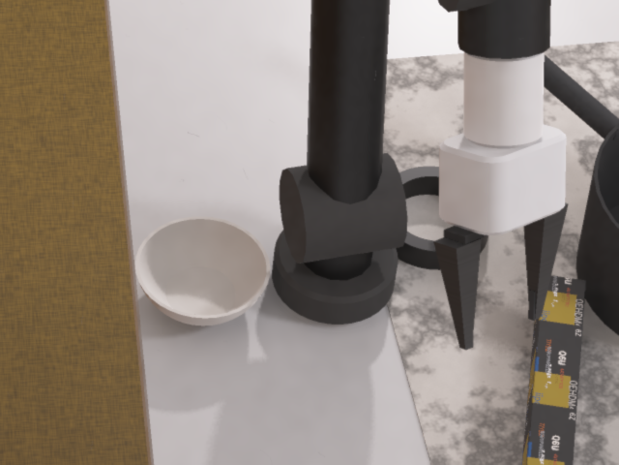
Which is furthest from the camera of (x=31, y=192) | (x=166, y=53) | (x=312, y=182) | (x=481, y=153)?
(x=31, y=192)

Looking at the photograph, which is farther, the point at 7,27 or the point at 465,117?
the point at 7,27

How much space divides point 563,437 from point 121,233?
4.417 ft

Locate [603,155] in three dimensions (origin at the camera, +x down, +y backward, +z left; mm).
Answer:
(-65, -2238, -249)

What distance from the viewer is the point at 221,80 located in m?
2.407

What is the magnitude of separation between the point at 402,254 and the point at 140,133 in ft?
0.881

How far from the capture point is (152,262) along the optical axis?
2.226 meters

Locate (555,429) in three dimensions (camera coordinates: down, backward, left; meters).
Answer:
(0.157, -2.110, -0.197)

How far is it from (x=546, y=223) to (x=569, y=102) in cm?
45.6

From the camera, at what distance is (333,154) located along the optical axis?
2120 mm

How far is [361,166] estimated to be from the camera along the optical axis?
2.128 m

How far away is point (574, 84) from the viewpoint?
7.417ft

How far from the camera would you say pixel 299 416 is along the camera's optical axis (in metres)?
2.155

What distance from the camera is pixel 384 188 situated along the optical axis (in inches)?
84.92

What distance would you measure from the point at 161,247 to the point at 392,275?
197mm

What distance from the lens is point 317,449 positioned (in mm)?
2134

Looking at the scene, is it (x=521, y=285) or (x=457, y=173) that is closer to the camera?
(x=457, y=173)
